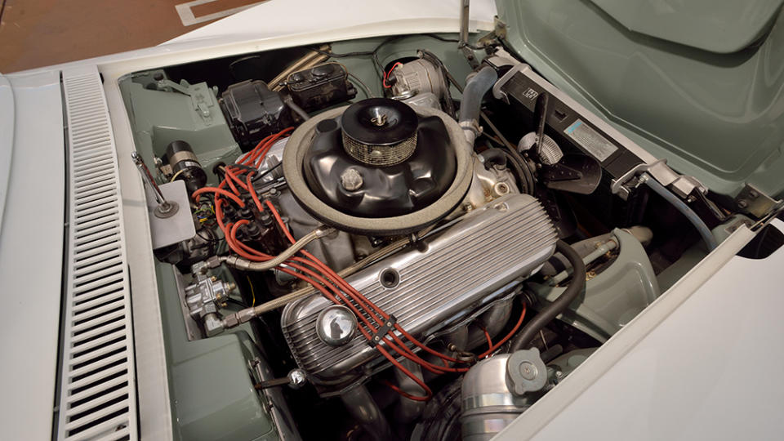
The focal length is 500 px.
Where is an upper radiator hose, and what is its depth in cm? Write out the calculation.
Pixel: (475, 101)
Opposite edges: (469, 144), (486, 66)
Span in the image = sqrt((486 - 469)^2 + (144 - 66)^2) = 80 px
Actual span: about 20.3 cm
Distance from the camera = focal length * actual span / span in the image = 500 * 20.3 / 80 = 126.9 cm
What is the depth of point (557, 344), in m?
1.193
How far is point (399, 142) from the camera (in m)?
0.894
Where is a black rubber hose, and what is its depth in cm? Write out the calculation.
Pixel: (558, 302)
Opposite edges: (514, 351), (581, 257)
Span in the image = sqrt((581 - 514)^2 + (351 - 257)^2) = 115 px
Actual span: about 23.6 cm
Distance from the camera = focal length * actual span / span in the image = 500 * 23.6 / 115 = 102.6 cm
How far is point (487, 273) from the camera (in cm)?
98.6
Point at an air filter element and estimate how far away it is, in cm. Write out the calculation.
Pixel: (379, 167)
Opposite edges: (282, 166), (472, 166)
Span in the image = 472 - 282 = 190 px
Actual span: about 35.6 cm
Distance from the camera = focal length * actual span / span in the image = 500 * 35.6 / 190 = 93.7 cm
